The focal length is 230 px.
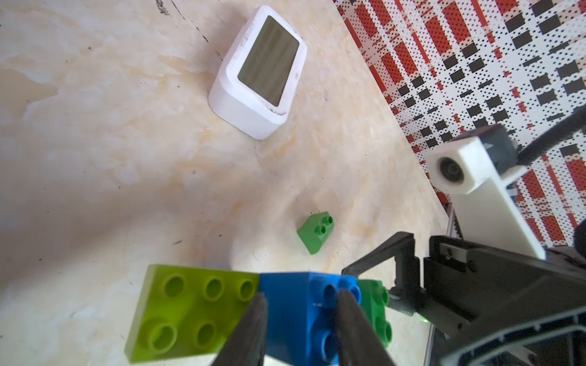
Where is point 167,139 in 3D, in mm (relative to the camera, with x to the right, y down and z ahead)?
(-111, -36, 203)

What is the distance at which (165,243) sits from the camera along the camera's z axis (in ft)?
0.60

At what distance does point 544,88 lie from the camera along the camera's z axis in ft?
1.26

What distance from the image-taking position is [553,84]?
14.78 inches

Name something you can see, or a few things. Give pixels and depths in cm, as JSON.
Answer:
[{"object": "loose green brick", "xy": [316, 233], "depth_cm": 24.3}, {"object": "white clock", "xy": [260, 73], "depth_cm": 22.6}, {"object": "lime brick", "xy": [189, 312], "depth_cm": 9.6}]

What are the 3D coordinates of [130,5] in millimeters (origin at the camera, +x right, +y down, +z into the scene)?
(-152, -156, 212)

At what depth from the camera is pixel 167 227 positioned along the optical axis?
18.7 centimetres

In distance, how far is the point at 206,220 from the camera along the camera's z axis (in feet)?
0.68

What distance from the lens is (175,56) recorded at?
0.743 feet

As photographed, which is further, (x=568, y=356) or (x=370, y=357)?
(x=568, y=356)

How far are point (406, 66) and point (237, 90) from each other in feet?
1.47

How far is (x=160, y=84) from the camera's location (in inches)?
8.29

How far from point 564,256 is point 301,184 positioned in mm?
220

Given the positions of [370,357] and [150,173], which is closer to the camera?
[370,357]

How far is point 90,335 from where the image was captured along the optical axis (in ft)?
0.48

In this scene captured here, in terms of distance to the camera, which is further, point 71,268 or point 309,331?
point 71,268

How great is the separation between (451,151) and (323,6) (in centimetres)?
42.6

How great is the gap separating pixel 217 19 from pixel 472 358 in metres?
0.35
